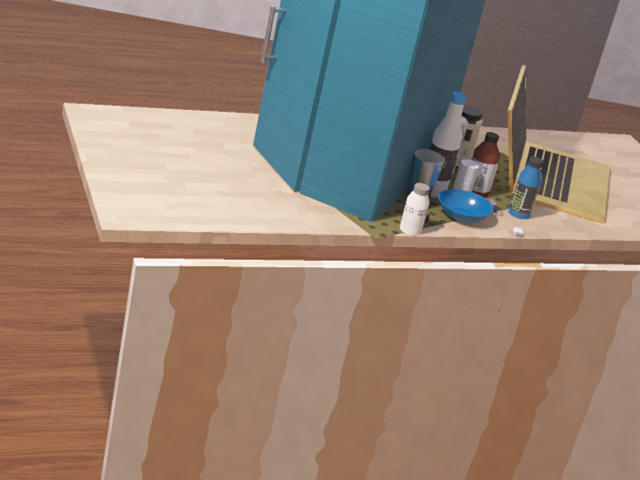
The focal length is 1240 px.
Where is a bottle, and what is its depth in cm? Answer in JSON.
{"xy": [448, 141], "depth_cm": 263.2}
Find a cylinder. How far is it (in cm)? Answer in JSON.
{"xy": [466, 175], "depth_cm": 267.3}
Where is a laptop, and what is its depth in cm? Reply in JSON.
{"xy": [560, 169], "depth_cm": 293.4}
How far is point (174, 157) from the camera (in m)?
2.613
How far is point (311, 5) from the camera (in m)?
2.462
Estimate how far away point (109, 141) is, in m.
2.617
